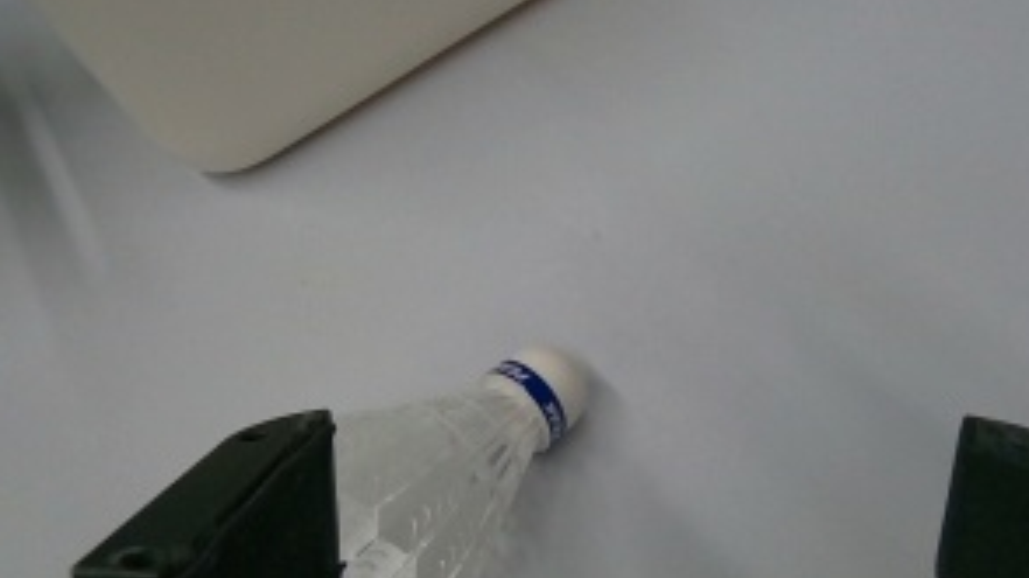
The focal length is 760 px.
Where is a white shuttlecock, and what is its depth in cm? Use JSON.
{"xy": [432, 453], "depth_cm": 16.9}
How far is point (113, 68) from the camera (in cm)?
25.4
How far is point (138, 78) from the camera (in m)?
0.258
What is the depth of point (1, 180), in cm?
34.1
